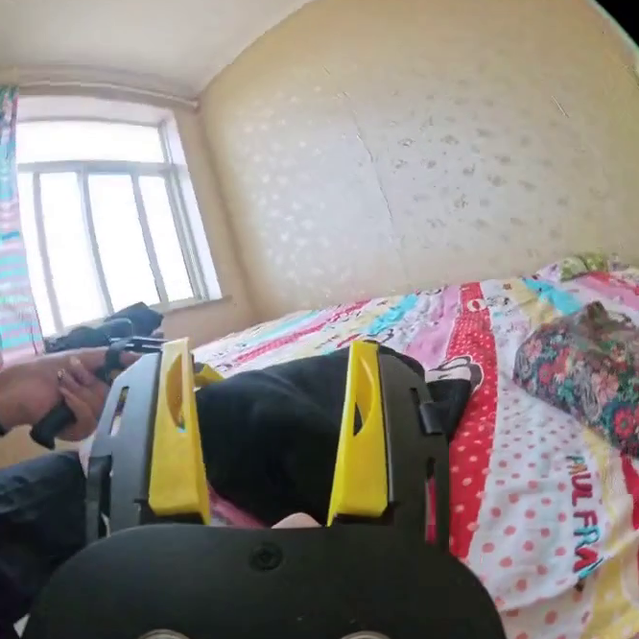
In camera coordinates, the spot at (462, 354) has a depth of 0.52 m.
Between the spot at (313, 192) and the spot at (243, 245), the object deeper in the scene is the spot at (243, 245).
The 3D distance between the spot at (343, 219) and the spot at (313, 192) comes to 0.32 m.
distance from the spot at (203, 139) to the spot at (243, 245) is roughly 1.25 m
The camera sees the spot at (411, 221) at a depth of 1.60 m.
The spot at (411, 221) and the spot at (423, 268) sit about 0.30 m from each other.
